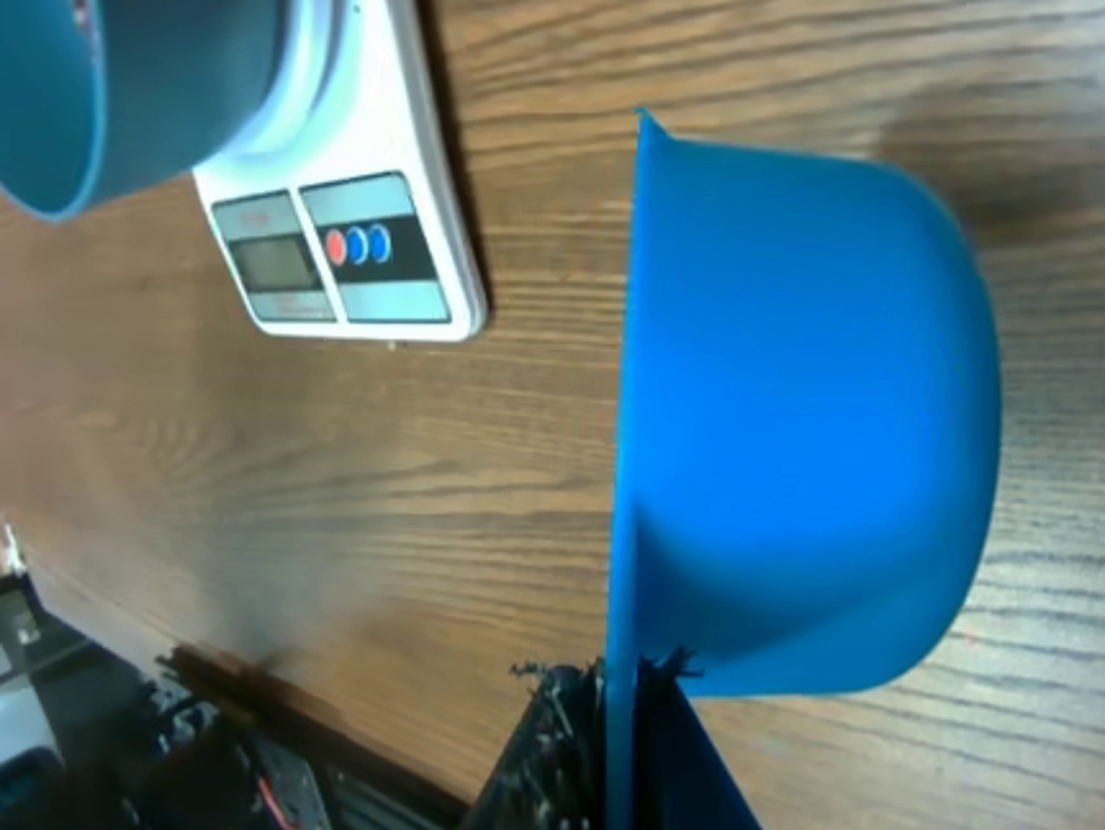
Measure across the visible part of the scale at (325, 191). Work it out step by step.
Real size ~ 12.3 cm
Opposite edges: (285, 6), (363, 338)
Size in the image = sqrt((363 - 285)**2 + (338 - 6)**2) = 341 px
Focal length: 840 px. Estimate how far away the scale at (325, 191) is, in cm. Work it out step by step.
Depth = focal length * real size / size in the image = 840 * 12.3 / 341 = 30.3 cm
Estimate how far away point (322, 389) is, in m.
0.394
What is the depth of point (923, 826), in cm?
25.6
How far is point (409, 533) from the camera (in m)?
0.387
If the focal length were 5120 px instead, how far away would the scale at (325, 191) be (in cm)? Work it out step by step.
Depth = focal length * real size / size in the image = 5120 * 12.3 / 341 = 184.7 cm
